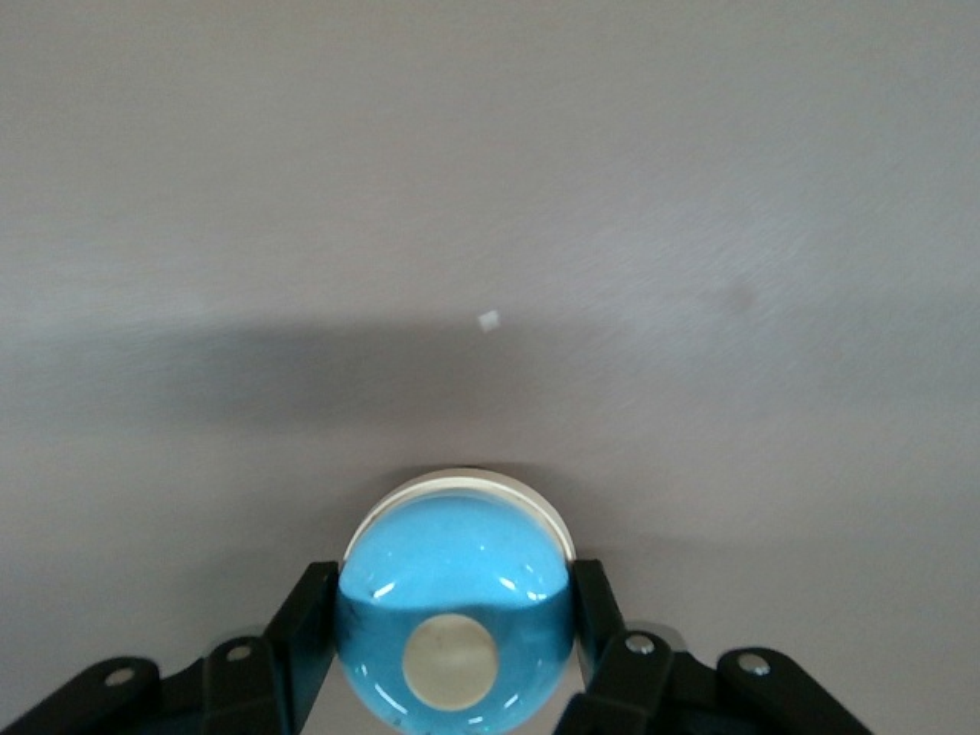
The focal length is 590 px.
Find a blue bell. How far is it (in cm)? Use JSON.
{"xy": [457, 616], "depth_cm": 12.2}
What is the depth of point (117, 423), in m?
0.18
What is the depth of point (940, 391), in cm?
16.7
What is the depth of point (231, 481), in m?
0.18
